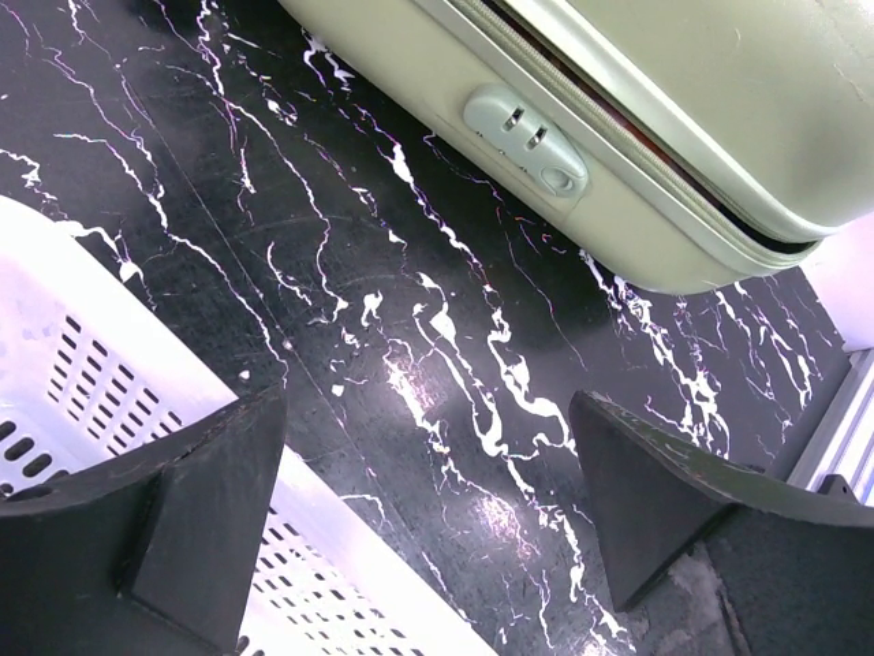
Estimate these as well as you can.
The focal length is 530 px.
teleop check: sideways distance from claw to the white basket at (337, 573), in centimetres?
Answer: Left by 3.0 cm.
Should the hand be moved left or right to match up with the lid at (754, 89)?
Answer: Right.
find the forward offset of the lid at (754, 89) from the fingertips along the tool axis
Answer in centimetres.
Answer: 16.6 cm.
